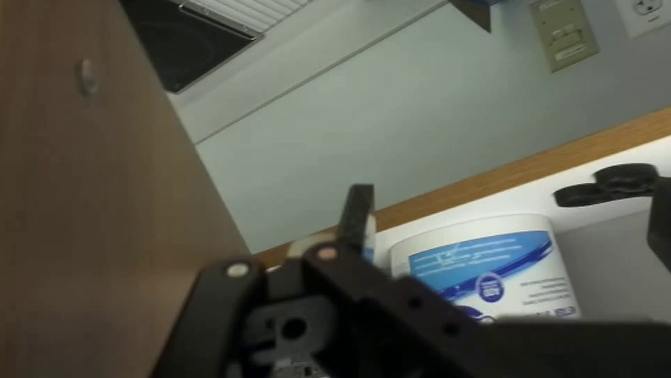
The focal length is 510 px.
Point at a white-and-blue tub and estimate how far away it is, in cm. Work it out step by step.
Pixel: (491, 269)
Edge pixels: (389, 267), (565, 265)
Span in the image = √((565 − 389)² + (267 − 265)²) = 176 px
True span ≈ 16.2 cm
Depth = focal length × true span ÷ span in the image = 510 × 16.2 ÷ 176 = 46.9 cm
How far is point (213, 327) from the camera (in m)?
0.092
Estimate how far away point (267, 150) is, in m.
1.116
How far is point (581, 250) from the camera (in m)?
0.616
